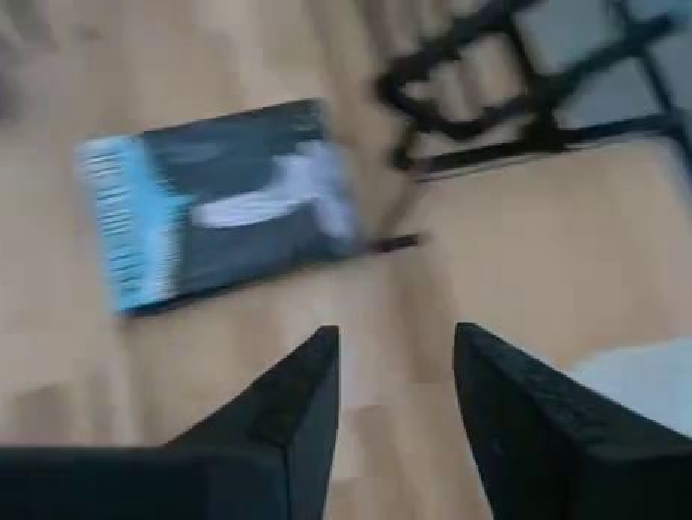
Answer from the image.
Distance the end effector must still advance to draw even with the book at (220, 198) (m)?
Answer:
0.323 metres
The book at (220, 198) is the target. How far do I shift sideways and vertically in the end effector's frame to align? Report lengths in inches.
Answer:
5.2 inches left / 1.5 inches down
